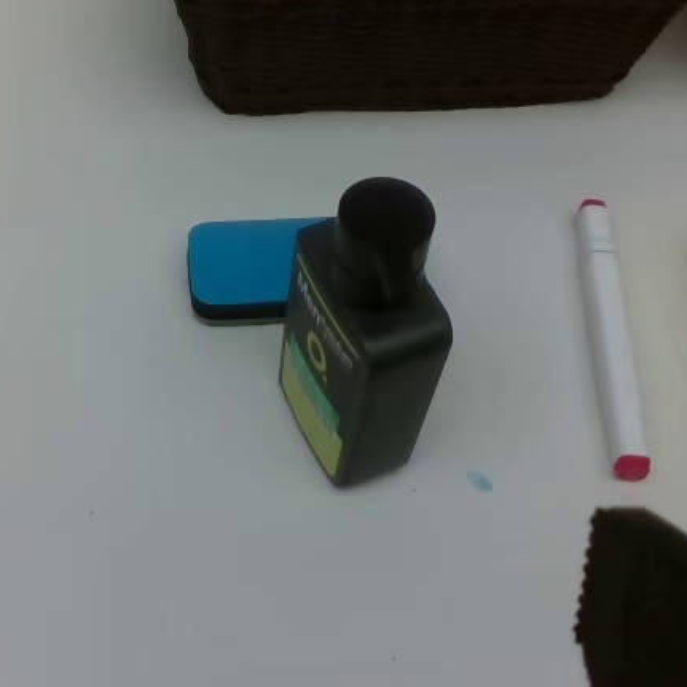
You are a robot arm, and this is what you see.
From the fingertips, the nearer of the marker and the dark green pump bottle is the dark green pump bottle.
